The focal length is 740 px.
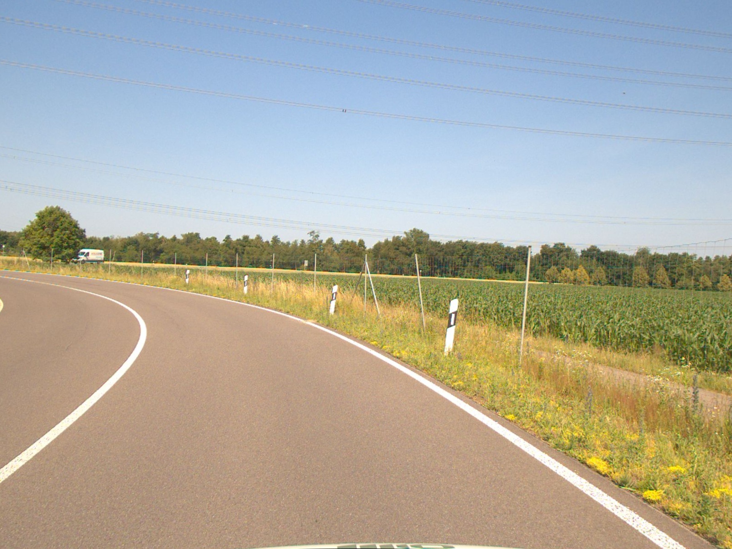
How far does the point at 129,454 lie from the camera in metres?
6.25

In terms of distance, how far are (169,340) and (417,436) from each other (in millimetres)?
10460

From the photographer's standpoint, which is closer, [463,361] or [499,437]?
[499,437]

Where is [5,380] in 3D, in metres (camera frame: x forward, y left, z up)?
(10.72, 5.26, -1.48)

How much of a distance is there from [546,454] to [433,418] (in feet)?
5.49

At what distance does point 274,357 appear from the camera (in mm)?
13002

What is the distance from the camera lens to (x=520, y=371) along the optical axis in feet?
35.6

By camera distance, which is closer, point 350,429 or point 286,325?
point 350,429

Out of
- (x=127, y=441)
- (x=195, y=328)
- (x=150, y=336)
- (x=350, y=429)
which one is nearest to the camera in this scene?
(x=127, y=441)

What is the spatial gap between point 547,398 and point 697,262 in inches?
80.7

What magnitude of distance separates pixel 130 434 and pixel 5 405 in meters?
2.74

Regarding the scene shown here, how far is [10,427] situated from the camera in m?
7.42

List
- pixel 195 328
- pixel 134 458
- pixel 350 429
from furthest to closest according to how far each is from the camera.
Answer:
1. pixel 195 328
2. pixel 350 429
3. pixel 134 458

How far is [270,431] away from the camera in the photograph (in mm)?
7173

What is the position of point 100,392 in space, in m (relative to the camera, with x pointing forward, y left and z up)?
(9.49, 3.42, -1.45)

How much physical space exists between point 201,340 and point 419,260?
202 inches

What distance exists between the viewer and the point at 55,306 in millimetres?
28270

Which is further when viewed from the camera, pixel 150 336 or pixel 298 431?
pixel 150 336

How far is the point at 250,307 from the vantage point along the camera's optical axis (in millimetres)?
27213

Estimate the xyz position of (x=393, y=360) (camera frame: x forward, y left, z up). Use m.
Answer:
(12.32, -0.45, -1.37)

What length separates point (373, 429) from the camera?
23.8 ft

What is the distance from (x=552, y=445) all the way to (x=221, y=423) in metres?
3.26

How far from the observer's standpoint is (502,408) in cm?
813
